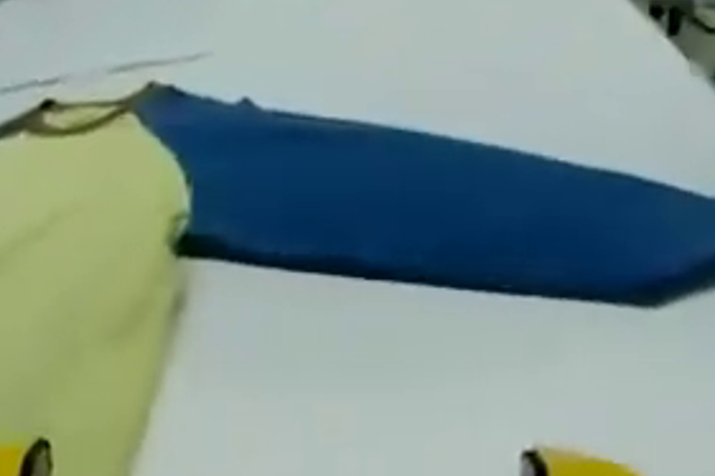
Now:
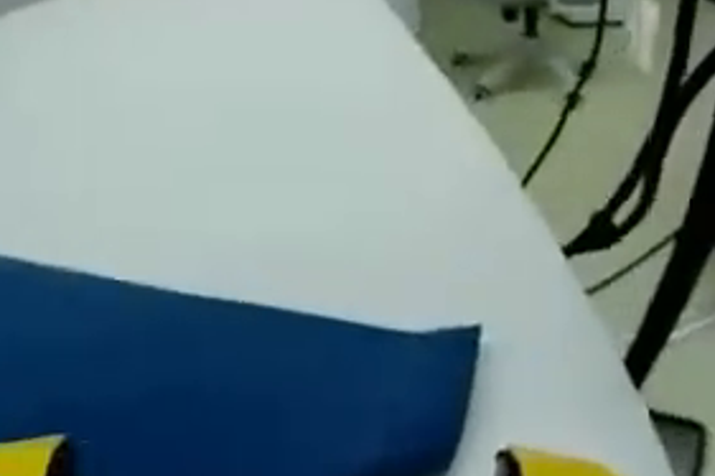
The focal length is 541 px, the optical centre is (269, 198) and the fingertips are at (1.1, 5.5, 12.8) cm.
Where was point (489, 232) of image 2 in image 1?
out of view
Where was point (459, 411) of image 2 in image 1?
out of view
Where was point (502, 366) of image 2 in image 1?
out of view
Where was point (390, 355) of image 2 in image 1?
[682, 204]
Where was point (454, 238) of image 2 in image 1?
[706, 148]
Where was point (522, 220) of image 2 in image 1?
out of view
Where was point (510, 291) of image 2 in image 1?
out of view
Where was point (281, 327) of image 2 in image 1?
[591, 178]
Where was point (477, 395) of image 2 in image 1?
out of view
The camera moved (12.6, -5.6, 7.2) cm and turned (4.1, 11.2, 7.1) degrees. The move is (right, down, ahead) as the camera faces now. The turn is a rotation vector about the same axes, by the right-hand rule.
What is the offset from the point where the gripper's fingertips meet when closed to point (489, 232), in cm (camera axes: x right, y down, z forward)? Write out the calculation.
Same point in image 1: out of view, so can't triangulate
Depth by eye ≈ 22.0 cm
Right of the camera ≈ 9.5 cm
Down from the camera ≈ 1.5 cm
From the fingertips = (right, down, depth) − fingertips = (9.5, 1.5, 22.0) − (1.1, 5.5, 12.8) = (8.4, -4.0, 9.2) cm
Is that point where the fingertips would close? no
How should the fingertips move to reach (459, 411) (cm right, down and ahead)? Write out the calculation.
Same point in image 1: out of view, so can't triangulate
Depth by eye ≈ 14.8 cm
Right of the camera ≈ 5.7 cm
Down from the camera ≈ 6.4 cm
From the fingertips = (right, down, depth) − fingertips = (5.7, 6.4, 14.8) − (1.1, 5.5, 12.8) = (4.6, 0.9, 2.0) cm
Is that point where the fingertips would close? no
